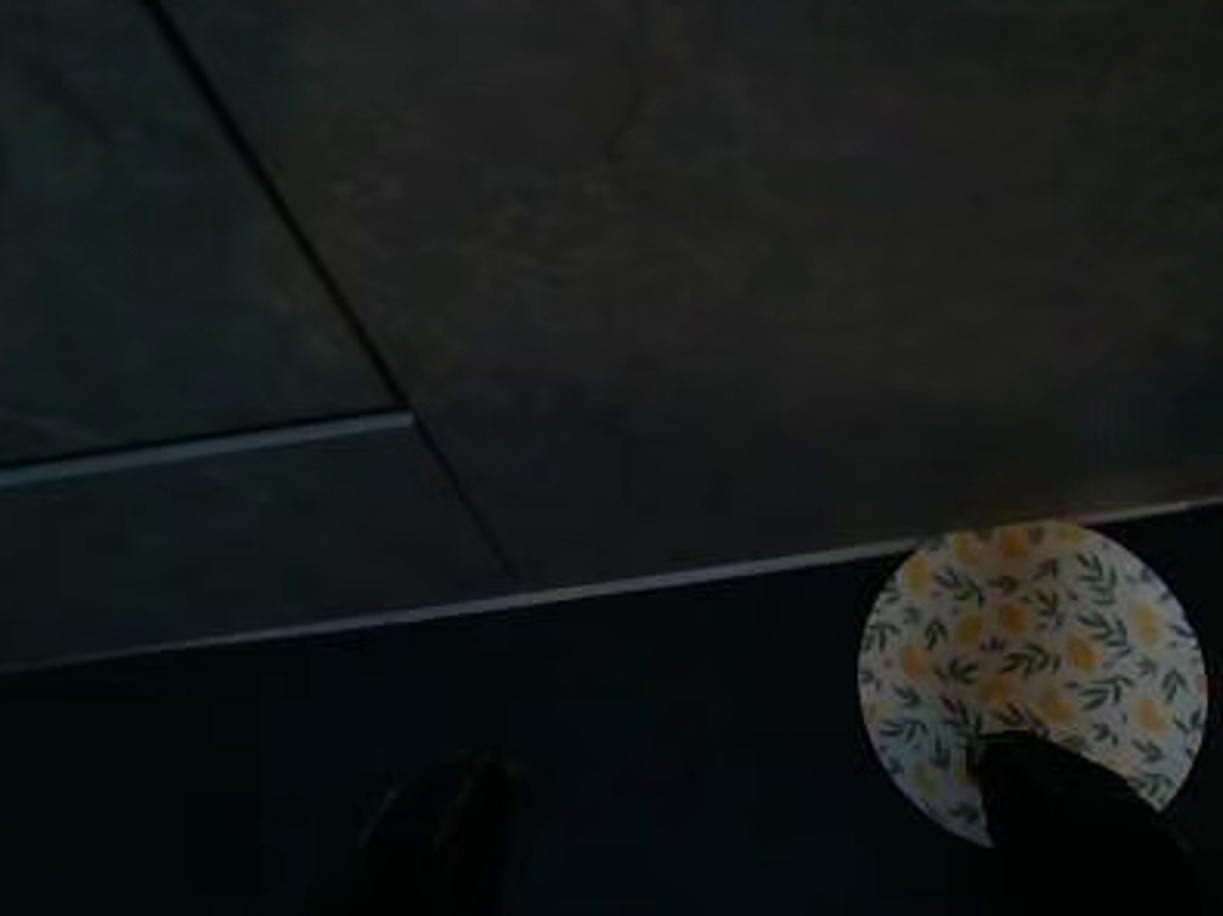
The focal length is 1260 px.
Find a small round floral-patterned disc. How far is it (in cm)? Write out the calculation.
Location: (1038, 629)
Edges: (865, 711), (1195, 640)
Size in pixels = √((1195 − 865)² + (711 − 640)²) = 338 px
True size ≈ 18.8 cm
Depth = focal length × true size / size in pixels = 1260 × 18.8 / 338 = 70.1 cm
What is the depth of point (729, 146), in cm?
28.4
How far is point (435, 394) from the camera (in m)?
0.393
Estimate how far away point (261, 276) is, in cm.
31.2
